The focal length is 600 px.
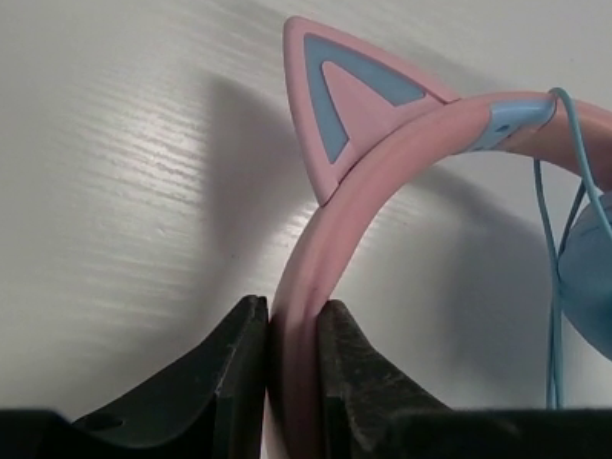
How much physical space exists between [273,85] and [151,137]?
0.044m

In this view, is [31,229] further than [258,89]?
No

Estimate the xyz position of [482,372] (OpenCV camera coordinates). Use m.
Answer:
(0.066, 0.053, 0.220)

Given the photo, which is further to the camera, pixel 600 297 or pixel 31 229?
pixel 600 297

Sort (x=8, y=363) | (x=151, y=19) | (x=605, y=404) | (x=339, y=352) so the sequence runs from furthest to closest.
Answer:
(x=605, y=404) → (x=151, y=19) → (x=8, y=363) → (x=339, y=352)

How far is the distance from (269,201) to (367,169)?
5.5cm

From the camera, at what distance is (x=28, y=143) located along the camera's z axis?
15.8 centimetres

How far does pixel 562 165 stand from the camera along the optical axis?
18.2 centimetres

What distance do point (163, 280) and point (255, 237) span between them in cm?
3.1

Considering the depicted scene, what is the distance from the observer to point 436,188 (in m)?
0.219

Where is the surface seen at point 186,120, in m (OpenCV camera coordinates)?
(-0.035, -0.032, 0.179)

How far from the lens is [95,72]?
16.8cm

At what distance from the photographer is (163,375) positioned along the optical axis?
0.311 feet

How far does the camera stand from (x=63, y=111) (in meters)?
0.163

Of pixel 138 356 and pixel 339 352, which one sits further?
pixel 138 356

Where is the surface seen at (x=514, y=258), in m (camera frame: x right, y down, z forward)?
(0.082, 0.011, 0.233)

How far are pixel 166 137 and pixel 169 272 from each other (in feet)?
0.128

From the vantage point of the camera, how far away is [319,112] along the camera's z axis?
0.143m

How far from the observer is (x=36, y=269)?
0.156m

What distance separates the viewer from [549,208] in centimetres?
24.5

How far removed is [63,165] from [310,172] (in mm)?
70

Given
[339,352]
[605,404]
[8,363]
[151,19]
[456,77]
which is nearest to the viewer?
[339,352]

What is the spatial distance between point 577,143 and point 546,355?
10.3 centimetres
